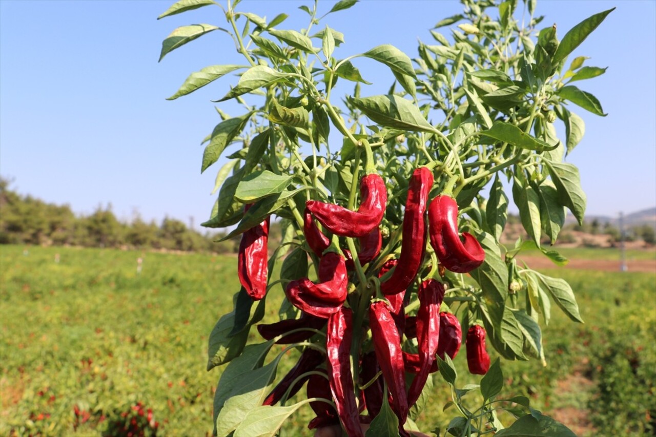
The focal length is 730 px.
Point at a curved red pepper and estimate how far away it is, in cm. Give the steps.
Location: (426, 334)
Opposite edges: (413, 403), (434, 280)
Size in pixels = √((434 − 413)² + (403 − 280)²) = 125 px
Real size ≈ 12.2 cm
Depth = focal length × real size / size in pixels = 730 × 12.2 / 125 = 71.2 cm
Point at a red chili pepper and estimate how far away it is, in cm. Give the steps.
Location: (412, 233)
Opposite edges: (398, 291), (425, 168)
Size in pixels = √((425 − 398)² + (291 − 168)²) = 126 px
Real size ≈ 11.2 cm
Depth = focal length × real size / size in pixels = 730 × 11.2 / 126 = 64.9 cm
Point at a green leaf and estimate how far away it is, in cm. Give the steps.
Location: (393, 112)
Opposite edges: (351, 98), (435, 129)
Size in pixels = √((435 − 351)² + (129 − 98)²) = 90 px
Real size ≈ 7.9 cm
Depth = focal length × real size / size in pixels = 730 × 7.9 / 90 = 64.1 cm
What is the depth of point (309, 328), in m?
0.757
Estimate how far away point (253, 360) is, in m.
0.760
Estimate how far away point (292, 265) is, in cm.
83.4
